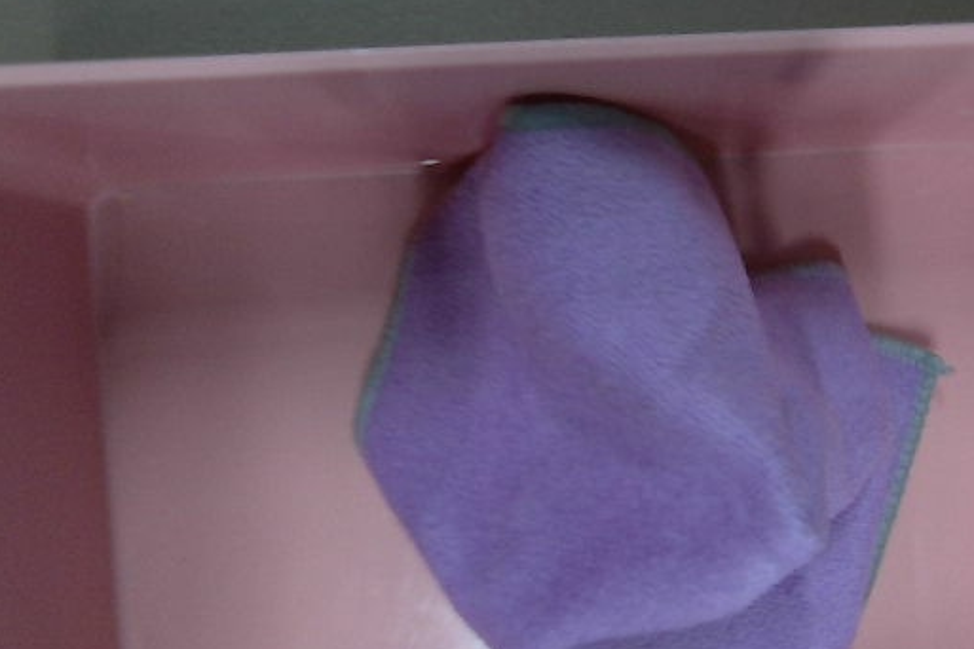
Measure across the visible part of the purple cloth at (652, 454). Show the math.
Physical size ≈ 17.3 cm
Edges: (407, 262), (860, 617)
Size in pixels = √((860 − 407)² + (617 − 262)²) = 576 px
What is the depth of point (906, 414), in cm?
27.5
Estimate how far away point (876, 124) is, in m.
0.251
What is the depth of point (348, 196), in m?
0.270
